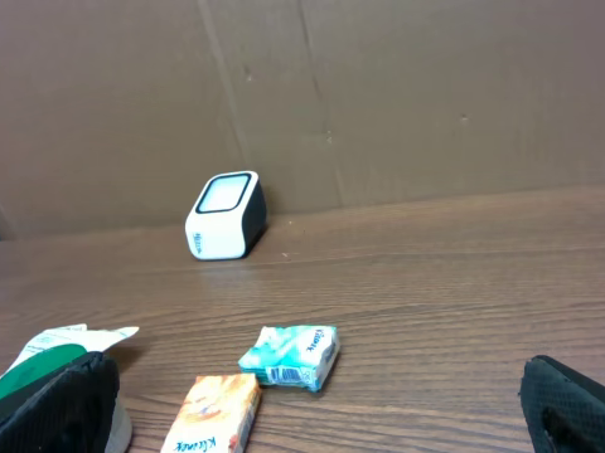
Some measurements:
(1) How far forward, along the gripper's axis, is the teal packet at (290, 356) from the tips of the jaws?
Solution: 180 millimetres
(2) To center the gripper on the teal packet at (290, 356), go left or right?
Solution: Left
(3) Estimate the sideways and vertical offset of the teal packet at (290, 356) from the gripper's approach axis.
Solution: 31 millimetres left and 159 millimetres down
